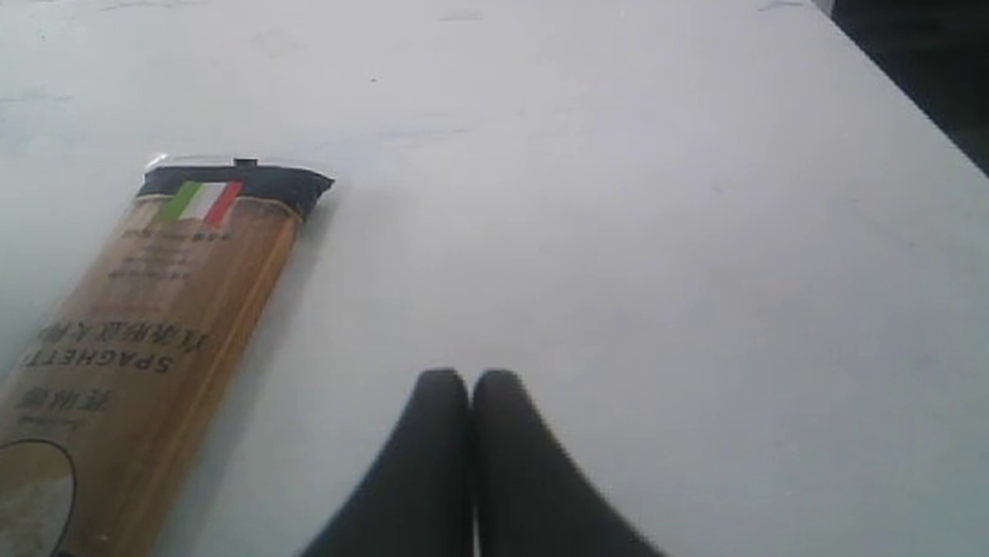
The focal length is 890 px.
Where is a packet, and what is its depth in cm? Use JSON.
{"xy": [129, 368], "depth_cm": 32.2}
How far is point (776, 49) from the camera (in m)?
0.55
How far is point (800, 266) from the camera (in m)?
0.39
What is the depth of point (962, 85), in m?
1.93
